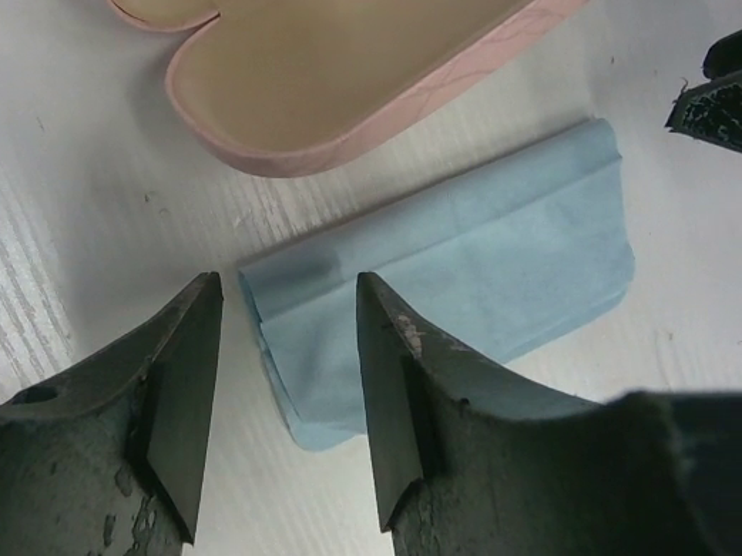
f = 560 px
State the distance between the gripper fingertips and the blue cloth near (x=509, y=253).
Answer:
8.1 cm
